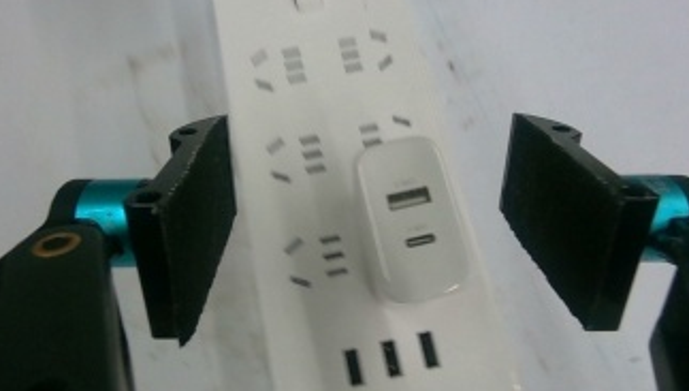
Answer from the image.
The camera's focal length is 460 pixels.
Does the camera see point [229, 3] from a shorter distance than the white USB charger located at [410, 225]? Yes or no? no
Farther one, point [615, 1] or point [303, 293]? point [615, 1]
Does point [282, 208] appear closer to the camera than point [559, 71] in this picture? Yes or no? yes
